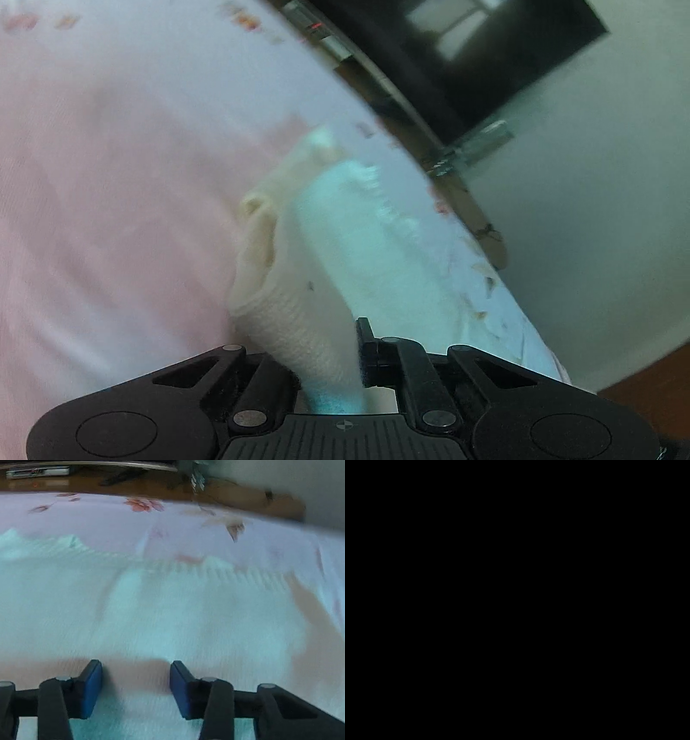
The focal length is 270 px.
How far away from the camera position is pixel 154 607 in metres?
0.202

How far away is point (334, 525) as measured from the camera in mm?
1050

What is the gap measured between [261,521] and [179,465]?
53.1 centimetres

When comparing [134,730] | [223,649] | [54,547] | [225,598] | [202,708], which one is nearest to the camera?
[202,708]

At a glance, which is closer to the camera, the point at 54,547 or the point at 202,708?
the point at 202,708

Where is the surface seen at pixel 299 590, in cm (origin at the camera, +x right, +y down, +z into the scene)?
(12.3, -0.9, 24.0)

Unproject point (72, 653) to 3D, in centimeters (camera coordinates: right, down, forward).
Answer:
(-6.4, 3.4, 16.3)

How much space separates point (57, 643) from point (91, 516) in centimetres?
25.2

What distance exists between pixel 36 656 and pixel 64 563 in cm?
10.7

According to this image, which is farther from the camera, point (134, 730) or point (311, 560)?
point (311, 560)

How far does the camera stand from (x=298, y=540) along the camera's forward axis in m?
0.389

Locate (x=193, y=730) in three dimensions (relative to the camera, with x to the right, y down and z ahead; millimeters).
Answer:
(13, 70, 133)

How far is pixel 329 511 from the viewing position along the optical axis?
1024mm

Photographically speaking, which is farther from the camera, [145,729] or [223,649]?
[223,649]

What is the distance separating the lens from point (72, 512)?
0.375 m

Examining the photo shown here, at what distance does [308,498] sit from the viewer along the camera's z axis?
1.015 metres

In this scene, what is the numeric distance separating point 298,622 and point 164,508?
28.6cm

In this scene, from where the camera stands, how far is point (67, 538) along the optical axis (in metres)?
0.283

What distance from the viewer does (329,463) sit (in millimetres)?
911

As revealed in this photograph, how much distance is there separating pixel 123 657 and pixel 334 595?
0.258 m

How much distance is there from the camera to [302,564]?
12.93 inches

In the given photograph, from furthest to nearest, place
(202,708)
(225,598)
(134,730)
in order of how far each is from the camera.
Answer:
(225,598)
(134,730)
(202,708)

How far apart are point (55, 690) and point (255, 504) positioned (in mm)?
865
